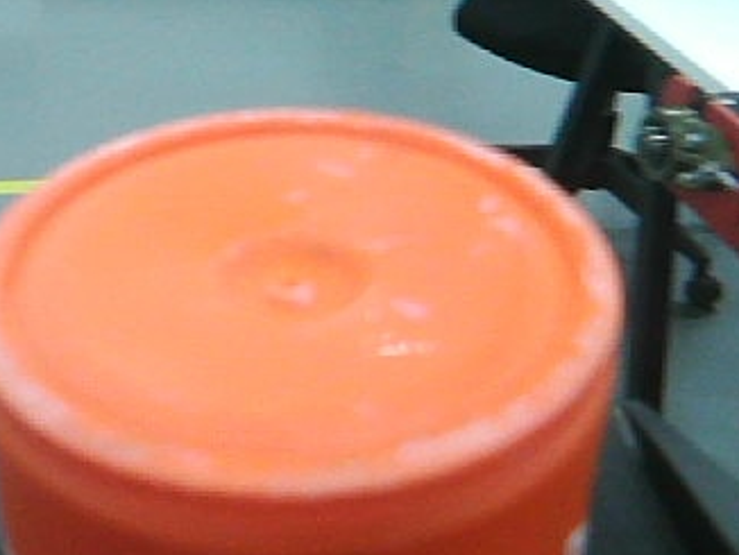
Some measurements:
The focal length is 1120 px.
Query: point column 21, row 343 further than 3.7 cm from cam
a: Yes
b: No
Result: a
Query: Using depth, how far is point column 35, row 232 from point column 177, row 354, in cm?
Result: 1.8 cm.
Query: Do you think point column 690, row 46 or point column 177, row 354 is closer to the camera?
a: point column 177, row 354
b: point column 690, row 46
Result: a
